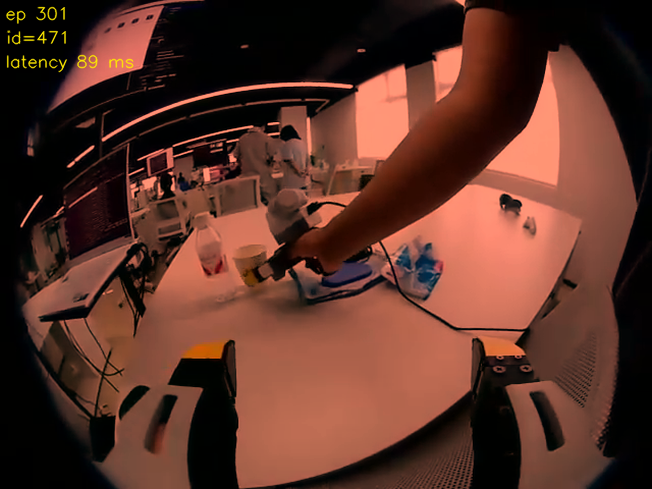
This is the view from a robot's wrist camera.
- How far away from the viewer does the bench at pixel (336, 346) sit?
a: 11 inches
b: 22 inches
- a: 11 inches
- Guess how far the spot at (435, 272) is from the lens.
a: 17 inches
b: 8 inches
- a: 17 inches
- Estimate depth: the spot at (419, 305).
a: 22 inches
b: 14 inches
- b: 14 inches
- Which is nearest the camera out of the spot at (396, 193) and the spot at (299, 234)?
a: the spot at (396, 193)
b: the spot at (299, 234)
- a: the spot at (396, 193)
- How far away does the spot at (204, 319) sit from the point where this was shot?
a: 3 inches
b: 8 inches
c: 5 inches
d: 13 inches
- d: 13 inches
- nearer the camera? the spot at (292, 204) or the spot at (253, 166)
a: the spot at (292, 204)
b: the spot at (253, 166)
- a: the spot at (292, 204)
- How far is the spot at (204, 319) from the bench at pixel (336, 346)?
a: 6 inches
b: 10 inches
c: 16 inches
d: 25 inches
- b: 10 inches
